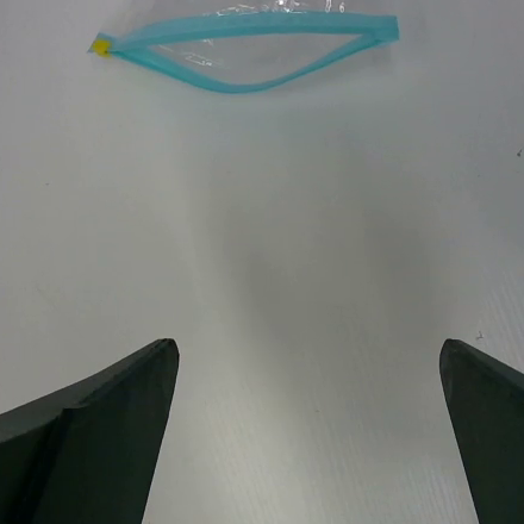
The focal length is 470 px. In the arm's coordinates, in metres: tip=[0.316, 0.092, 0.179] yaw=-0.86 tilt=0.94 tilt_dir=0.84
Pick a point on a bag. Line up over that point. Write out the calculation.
Bag: pixel (279, 42)
Going straight down, the gripper lands at: (354, 333)
Error right in the image ~ -0.048 m
Error up in the image ~ 0.205 m
Image right, in the arm's axes = (cos(yaw), sin(yaw)) = (cos(-0.86), sin(-0.86)) = (0.652, -0.758)
Image up, in the arm's axes = (-sin(yaw), cos(yaw)) = (0.758, 0.652)
Move = error right * image right + error up * image up = -0.048 * (0.652, -0.758) + 0.205 * (0.758, 0.652) = (0.124, 0.170) m
New position = tip + move = (0.316, 0.092) + (0.124, 0.170) = (0.440, 0.262) m
Length of the move = sqrt(0.124**2 + 0.170**2) = 0.210 m
Lined up before moving (within 0.02 m)? 0.210 >= 0.02, so no
